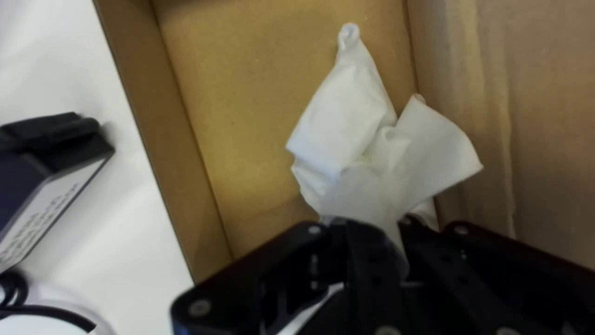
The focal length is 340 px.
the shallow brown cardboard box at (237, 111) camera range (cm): 17
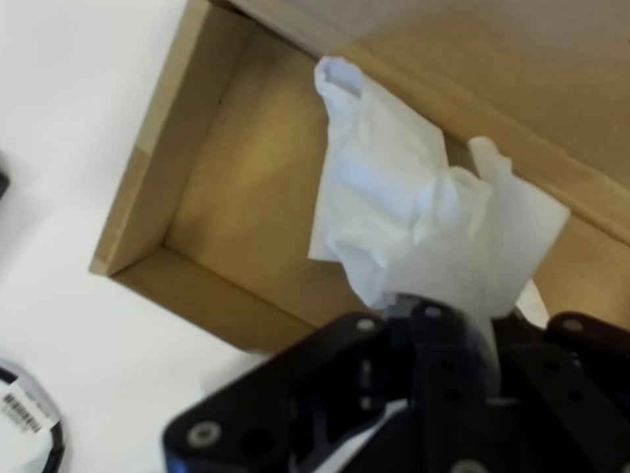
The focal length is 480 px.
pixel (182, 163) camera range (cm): 21
